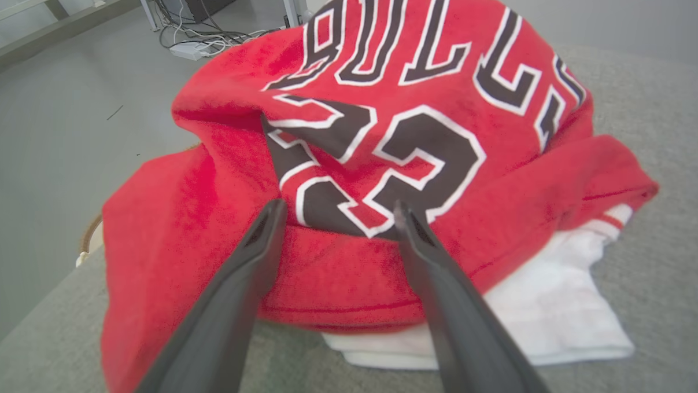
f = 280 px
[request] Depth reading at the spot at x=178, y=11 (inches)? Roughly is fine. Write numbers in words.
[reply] fifty-seven inches
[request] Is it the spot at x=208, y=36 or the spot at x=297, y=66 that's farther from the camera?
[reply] the spot at x=208, y=36
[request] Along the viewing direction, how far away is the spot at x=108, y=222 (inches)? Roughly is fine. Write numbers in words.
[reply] five inches
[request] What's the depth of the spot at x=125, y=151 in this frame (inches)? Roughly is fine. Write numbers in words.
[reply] thirty-seven inches
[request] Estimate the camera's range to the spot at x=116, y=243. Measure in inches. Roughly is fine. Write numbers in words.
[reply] five inches
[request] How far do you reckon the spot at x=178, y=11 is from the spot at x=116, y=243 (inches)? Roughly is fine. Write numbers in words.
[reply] seventy-four inches
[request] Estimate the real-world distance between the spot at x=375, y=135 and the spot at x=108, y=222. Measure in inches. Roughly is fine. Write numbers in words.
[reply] five inches
